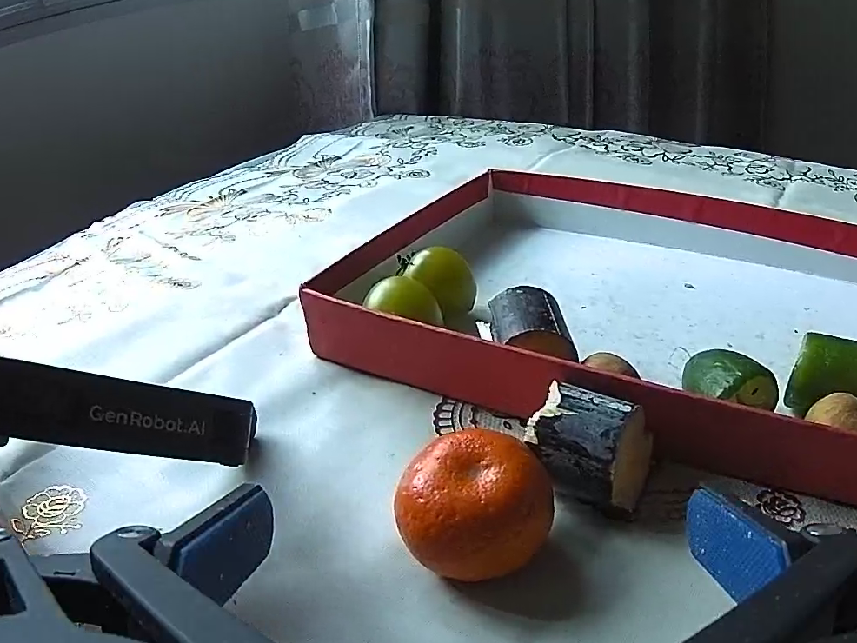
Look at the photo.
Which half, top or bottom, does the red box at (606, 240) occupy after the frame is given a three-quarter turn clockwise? top
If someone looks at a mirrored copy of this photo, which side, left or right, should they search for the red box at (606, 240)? left
